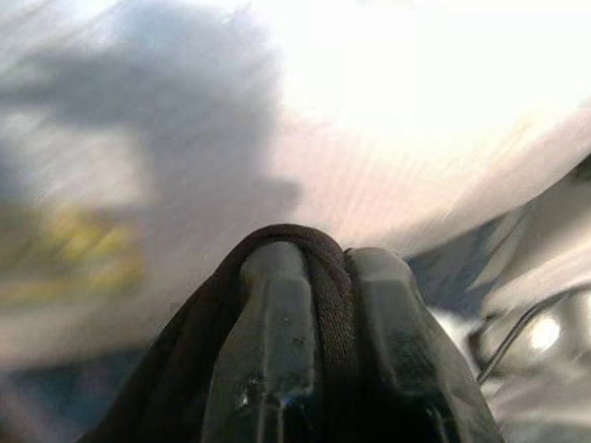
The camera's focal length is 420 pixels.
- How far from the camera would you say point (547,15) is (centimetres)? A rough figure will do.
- 19 centimetres
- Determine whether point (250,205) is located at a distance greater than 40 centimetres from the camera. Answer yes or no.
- No
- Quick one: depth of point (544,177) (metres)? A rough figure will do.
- 0.35 metres
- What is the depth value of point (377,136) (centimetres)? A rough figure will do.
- 20 centimetres
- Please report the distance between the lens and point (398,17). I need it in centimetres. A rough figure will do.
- 15 centimetres
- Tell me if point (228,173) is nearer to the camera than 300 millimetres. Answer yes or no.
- Yes
